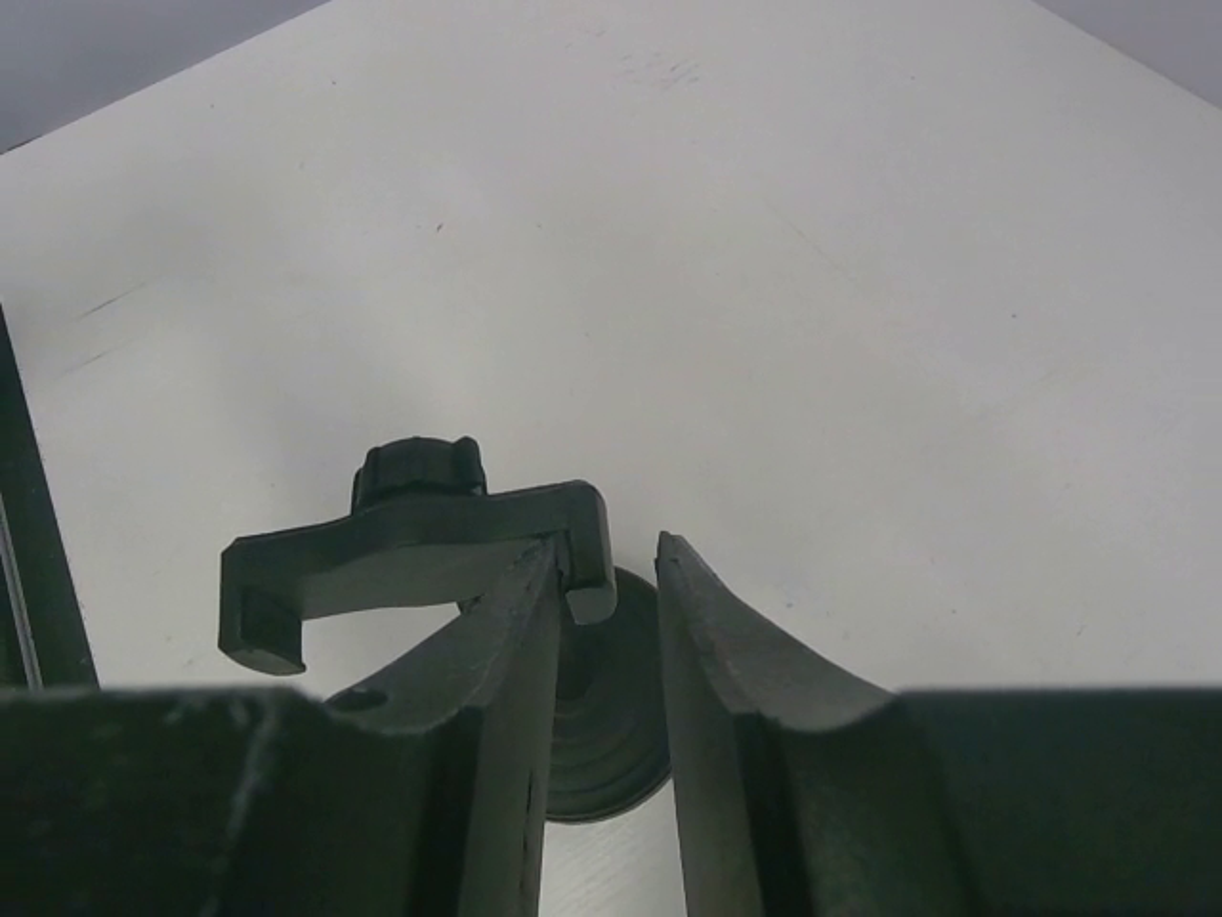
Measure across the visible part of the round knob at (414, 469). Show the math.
Actual size ≈ 2.6 cm
Opposite edges: (355, 478), (480, 461)
Apparent size = √((480 − 355)² + (478 − 461)²) = 126 px
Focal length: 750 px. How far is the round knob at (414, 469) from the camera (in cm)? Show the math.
Distance = focal length × actual size / apparent size = 750 × 2.6 / 126 = 15.5 cm
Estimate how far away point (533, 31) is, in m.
0.568
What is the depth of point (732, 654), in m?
0.089
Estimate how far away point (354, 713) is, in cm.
7.0
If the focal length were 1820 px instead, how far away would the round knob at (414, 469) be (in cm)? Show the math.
Distance = focal length × actual size / apparent size = 1820 × 2.6 / 126 = 37.6 cm
